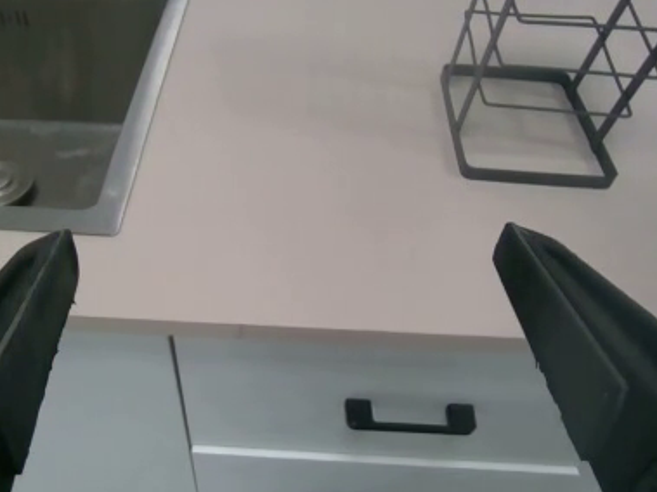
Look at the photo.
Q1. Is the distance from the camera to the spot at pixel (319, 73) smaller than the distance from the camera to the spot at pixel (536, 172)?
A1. no

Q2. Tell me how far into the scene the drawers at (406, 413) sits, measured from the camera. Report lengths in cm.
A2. 48.0 cm

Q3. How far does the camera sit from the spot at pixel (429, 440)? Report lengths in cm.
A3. 52.9 cm

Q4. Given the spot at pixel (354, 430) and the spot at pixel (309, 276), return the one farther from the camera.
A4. the spot at pixel (354, 430)

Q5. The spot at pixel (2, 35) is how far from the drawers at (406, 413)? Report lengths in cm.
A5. 63.3 cm

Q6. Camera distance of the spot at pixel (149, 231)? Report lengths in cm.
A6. 39.3 cm

